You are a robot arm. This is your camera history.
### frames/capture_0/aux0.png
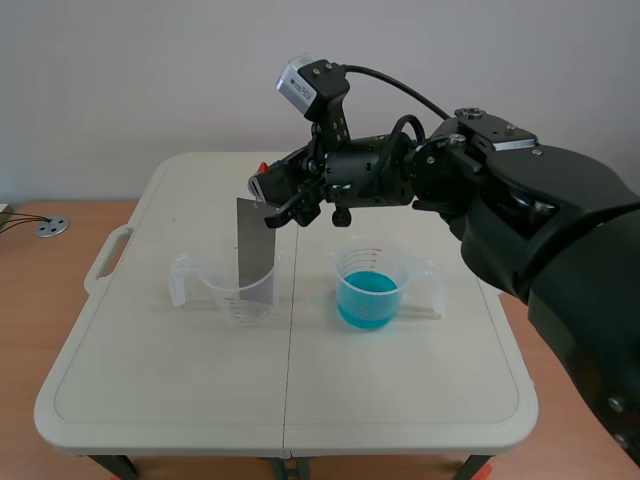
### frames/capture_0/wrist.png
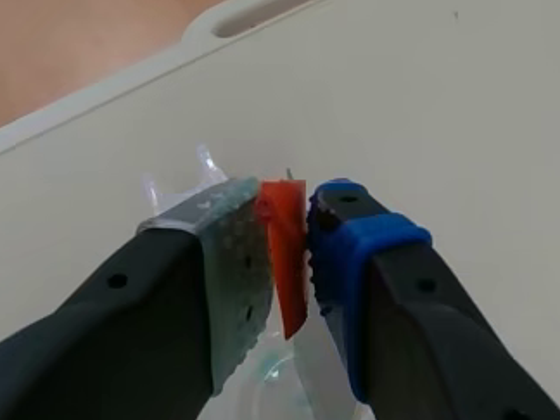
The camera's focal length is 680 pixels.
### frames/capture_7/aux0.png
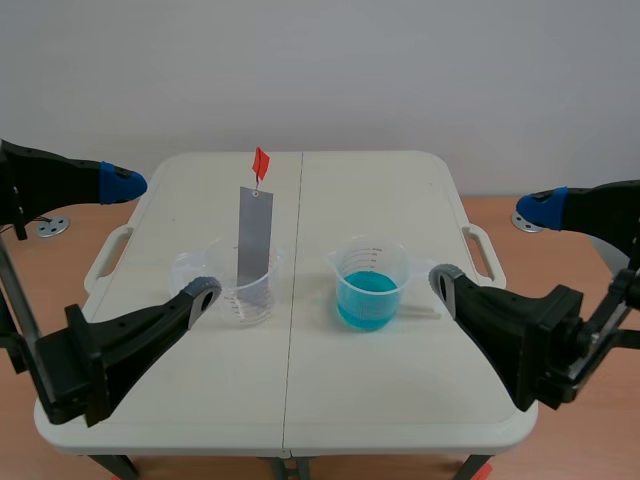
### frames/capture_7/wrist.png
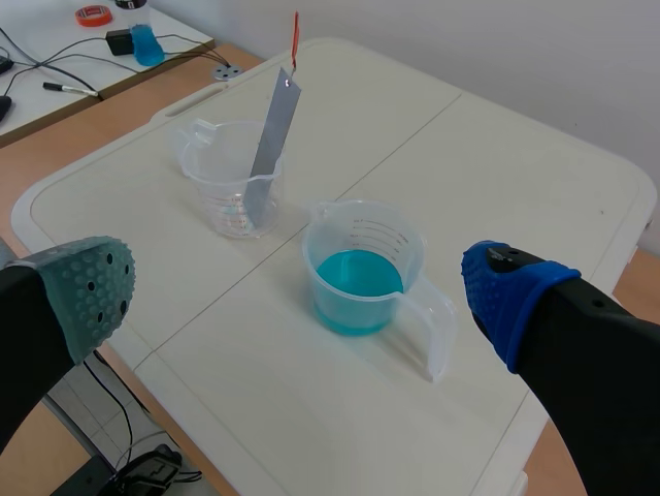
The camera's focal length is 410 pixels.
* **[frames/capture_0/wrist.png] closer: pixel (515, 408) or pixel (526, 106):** Pixel (515, 408)
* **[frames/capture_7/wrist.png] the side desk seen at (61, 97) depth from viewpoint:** 36 inches
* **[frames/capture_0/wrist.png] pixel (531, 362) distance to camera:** 10 inches
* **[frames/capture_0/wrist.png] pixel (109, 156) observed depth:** 14 inches
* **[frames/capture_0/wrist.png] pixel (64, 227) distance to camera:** 14 inches
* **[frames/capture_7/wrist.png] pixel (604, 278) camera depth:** 15 inches
